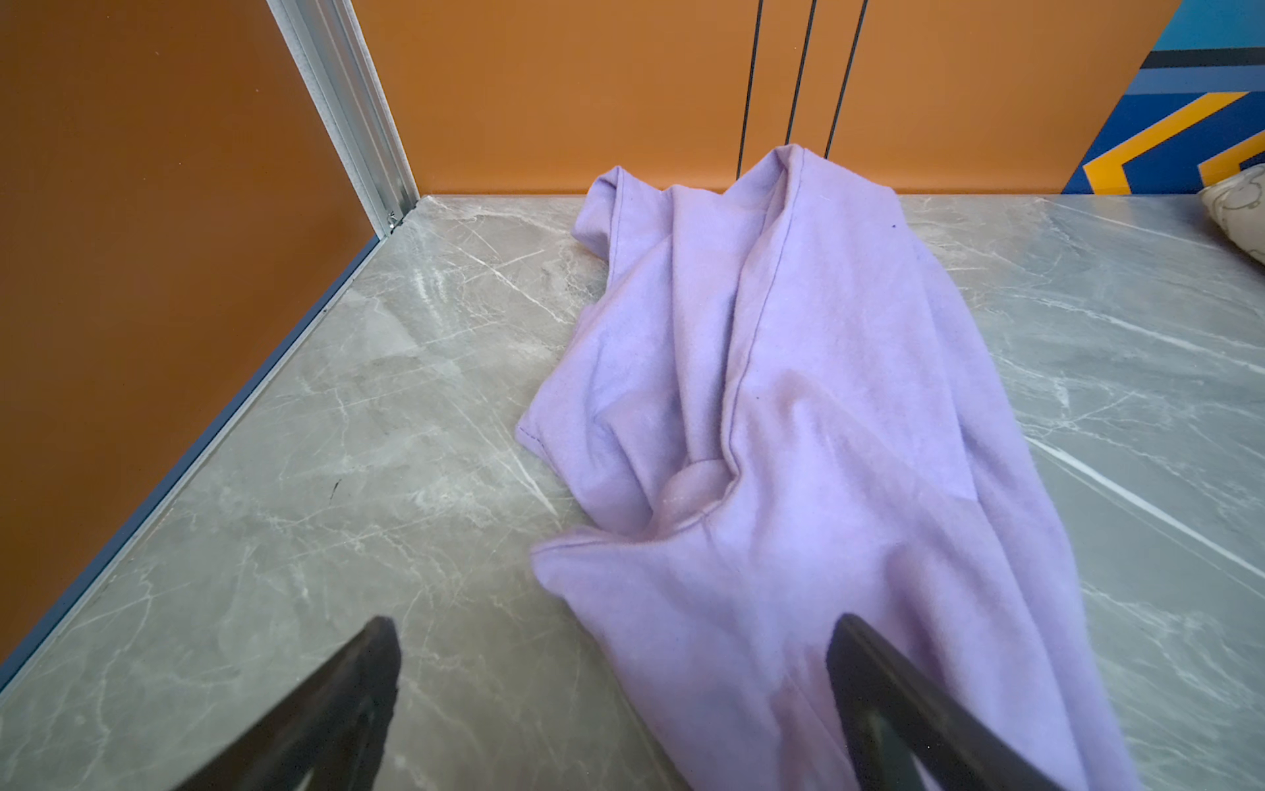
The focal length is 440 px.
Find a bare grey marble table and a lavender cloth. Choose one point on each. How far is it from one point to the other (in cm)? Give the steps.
Bare grey marble table: pixel (274, 445), depth ~ 23.2 cm
Lavender cloth: pixel (788, 410), depth ~ 16.6 cm
Gap in the image plane ~ 24.5 cm
Depth gap = 23.2 - 16.6 = 6.6 cm
Total distance = sqrt(gap in the image plane**2 + depth gap**2) = sqrt(24.5**2 + 6.6**2) = 25.4 cm
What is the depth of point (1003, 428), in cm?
16.3
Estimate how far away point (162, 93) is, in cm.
26.0
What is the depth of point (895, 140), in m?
0.374
